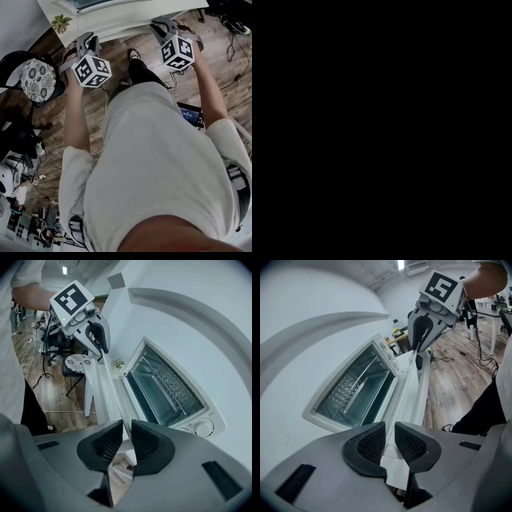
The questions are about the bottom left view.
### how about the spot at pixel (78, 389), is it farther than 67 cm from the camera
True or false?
True.

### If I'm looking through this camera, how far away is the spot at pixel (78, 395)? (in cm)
97.3 cm.

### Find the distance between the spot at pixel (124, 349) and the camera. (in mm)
925 mm.

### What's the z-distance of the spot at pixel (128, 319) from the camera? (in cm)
77.3 cm.

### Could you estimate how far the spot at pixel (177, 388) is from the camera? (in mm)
397 mm.

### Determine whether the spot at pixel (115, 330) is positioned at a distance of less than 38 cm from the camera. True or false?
False.

